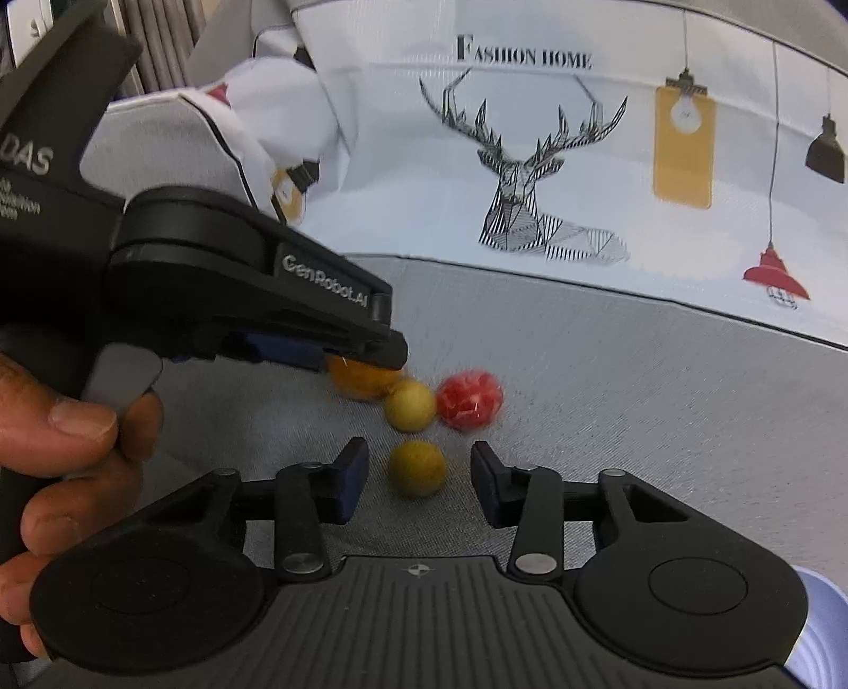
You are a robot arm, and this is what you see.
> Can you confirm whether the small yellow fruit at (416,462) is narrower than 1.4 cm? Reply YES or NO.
NO.
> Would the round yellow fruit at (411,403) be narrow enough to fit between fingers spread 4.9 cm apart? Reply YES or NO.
YES.
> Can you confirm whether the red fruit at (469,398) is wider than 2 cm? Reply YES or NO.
YES.
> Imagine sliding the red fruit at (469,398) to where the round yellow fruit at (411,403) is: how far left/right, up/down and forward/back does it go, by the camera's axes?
2.8 cm left, 0.3 cm down and 0.4 cm forward.
